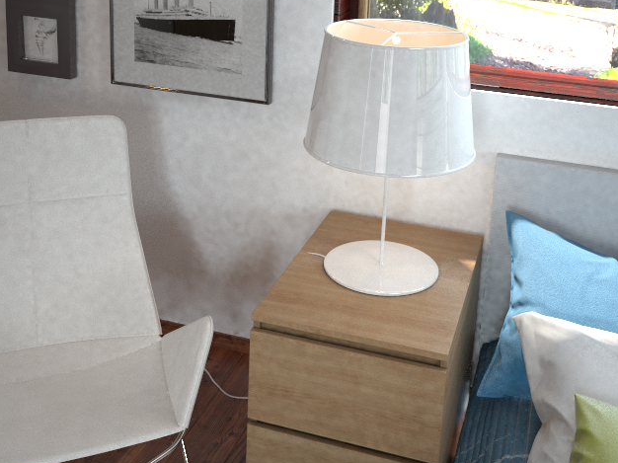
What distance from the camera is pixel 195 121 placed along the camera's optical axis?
2.54m

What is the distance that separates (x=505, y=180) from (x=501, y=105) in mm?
196

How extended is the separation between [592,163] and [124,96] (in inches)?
53.2

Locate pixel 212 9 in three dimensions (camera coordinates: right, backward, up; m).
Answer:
(-0.27, -2.34, 0.61)

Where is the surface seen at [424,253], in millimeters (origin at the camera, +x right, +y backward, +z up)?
(290, -2241, -51)

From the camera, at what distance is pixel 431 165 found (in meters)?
1.87

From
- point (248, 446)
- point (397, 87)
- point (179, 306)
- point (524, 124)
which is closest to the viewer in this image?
point (397, 87)

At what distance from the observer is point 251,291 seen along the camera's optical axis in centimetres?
270

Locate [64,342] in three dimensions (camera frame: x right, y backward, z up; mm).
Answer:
(-607, -2260, -265)

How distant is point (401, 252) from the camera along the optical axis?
2229 mm

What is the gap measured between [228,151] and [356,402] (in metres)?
0.90

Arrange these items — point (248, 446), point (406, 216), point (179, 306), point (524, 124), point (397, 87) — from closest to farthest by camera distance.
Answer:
point (397, 87) → point (248, 446) → point (524, 124) → point (406, 216) → point (179, 306)

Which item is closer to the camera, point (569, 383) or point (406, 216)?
point (569, 383)

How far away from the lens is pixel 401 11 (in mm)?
2360

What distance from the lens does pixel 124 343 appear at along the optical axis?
2240 mm

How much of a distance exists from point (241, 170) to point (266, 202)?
0.12 m

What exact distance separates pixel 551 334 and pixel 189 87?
1.18 metres

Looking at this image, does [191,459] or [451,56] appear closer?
[451,56]

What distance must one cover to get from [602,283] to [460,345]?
1.17 ft

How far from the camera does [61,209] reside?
227cm

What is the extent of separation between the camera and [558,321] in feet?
6.49

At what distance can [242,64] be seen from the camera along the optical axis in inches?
94.0

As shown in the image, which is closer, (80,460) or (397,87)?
(397,87)
